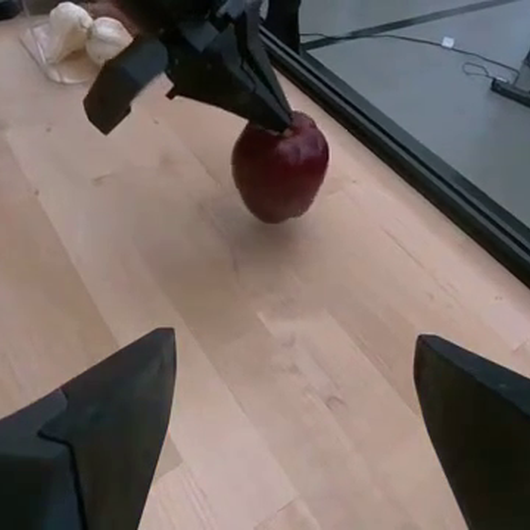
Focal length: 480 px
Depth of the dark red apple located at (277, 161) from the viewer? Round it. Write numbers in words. Fourteen inches
